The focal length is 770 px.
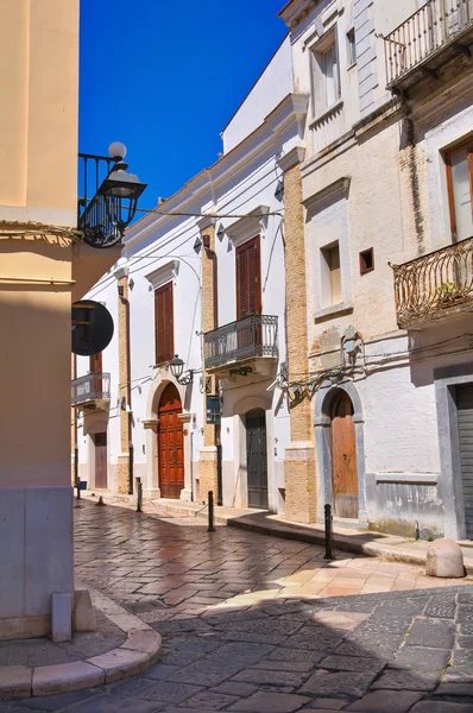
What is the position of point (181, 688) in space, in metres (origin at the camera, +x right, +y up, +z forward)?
(-0.36, -2.19, 5.05)

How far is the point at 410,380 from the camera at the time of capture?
1251 cm

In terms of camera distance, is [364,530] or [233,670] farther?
[364,530]

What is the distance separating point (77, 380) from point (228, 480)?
36.5ft

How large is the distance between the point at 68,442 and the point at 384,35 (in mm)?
10401

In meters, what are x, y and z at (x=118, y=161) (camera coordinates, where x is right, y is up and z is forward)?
(-1.14, 1.89, 7.42)

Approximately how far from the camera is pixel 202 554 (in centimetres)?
1178

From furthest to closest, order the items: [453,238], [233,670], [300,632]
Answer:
[453,238]
[300,632]
[233,670]

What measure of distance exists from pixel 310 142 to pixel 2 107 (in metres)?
10.1

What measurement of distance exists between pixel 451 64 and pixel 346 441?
6.76 metres

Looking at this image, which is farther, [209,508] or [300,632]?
[209,508]

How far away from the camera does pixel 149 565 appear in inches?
425

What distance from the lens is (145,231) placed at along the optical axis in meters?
24.3

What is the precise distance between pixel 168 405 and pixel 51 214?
16.9m

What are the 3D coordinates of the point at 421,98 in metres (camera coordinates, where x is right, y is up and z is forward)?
(2.98, 4.17, 12.38)

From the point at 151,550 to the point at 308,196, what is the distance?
770cm

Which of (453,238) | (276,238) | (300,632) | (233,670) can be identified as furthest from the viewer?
(276,238)

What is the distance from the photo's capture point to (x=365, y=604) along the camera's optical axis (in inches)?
299

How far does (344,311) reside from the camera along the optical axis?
14320 millimetres

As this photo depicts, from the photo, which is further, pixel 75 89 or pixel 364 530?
pixel 364 530

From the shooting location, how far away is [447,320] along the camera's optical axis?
11.3m

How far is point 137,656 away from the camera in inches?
216

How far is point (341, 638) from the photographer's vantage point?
625 centimetres
